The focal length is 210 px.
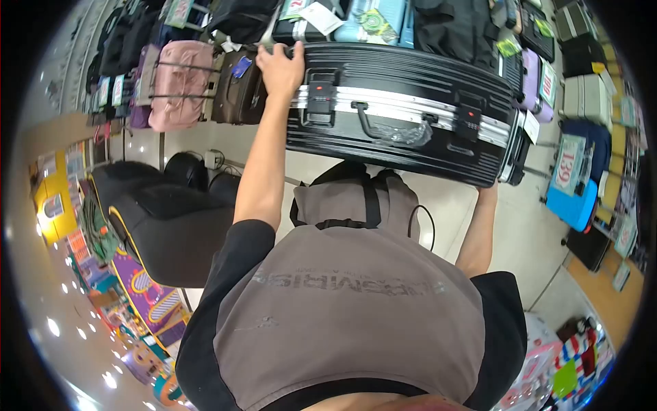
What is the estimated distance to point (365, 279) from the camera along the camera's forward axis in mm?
243

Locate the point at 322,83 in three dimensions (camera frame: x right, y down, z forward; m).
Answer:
(-0.017, -0.245, 0.378)

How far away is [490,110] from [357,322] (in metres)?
0.450

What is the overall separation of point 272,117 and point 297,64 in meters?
0.131

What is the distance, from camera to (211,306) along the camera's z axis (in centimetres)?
17.6

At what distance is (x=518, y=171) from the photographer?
2.266ft

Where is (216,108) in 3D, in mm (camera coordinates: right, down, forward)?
(-614, -516, 926)

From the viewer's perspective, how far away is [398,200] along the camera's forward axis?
50.3 cm

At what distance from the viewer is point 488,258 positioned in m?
0.390

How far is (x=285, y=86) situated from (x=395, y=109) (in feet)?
0.725

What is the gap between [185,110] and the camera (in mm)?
792

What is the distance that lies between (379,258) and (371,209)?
189 mm

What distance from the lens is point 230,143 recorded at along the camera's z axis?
1881 mm

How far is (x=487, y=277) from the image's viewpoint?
28.5 centimetres

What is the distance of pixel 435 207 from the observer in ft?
4.531

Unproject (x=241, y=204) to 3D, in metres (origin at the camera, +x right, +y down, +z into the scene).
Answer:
(-0.142, 0.000, 0.311)

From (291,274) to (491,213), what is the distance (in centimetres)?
52.1
